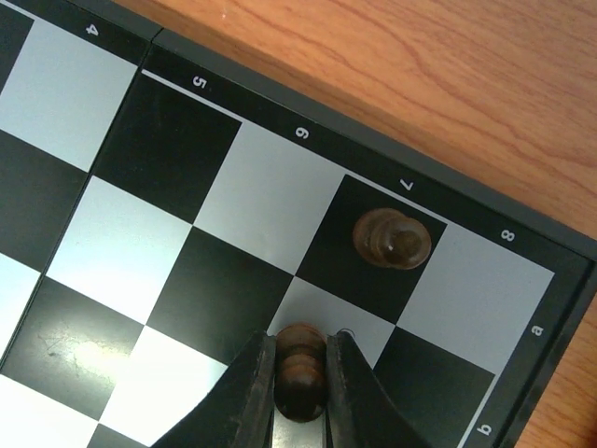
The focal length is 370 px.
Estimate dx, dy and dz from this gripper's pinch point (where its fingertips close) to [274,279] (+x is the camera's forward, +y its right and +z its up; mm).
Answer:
(7, -8, 18)

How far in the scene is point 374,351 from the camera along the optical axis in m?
0.102

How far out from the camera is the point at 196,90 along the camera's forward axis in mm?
100

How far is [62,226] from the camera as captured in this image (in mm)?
102

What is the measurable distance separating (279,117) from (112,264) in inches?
2.46

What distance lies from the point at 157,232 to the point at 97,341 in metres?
0.036

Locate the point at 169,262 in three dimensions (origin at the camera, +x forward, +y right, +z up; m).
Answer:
(0.102, -0.036, -0.011)

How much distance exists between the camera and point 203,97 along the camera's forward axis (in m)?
0.100

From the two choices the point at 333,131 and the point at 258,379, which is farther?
the point at 333,131

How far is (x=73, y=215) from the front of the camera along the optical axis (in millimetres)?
102

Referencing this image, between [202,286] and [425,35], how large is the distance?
10.3 cm

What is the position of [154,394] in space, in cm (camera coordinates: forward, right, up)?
(10.3, -4.1, -4.9)

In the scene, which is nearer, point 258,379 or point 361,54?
point 258,379

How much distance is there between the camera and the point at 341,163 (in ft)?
0.329

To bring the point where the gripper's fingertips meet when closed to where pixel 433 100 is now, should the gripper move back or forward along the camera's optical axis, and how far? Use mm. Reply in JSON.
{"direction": "forward", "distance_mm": 20}

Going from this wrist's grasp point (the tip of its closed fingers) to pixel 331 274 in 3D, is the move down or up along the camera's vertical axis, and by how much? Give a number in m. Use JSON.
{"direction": "up", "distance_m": 0.020}

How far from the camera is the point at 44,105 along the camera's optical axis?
101 mm

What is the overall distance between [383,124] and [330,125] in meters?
0.024

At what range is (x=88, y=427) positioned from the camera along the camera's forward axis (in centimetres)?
10.4

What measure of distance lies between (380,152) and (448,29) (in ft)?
0.167

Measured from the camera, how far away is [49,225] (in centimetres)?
10.2

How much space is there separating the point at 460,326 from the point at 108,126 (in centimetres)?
11.3

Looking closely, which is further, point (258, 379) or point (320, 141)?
point (320, 141)

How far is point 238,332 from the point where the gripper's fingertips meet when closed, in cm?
2.0

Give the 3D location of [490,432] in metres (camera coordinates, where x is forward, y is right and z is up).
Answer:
(0.103, 0.054, -0.059)
